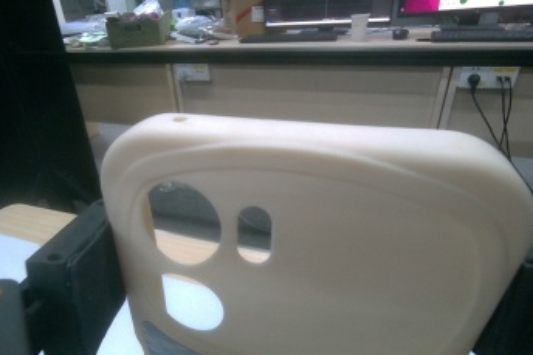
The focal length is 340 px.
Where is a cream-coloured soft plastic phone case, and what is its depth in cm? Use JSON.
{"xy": [315, 250], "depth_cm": 6.7}
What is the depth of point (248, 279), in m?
0.074
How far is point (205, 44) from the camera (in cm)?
157.2
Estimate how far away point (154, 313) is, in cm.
8.6
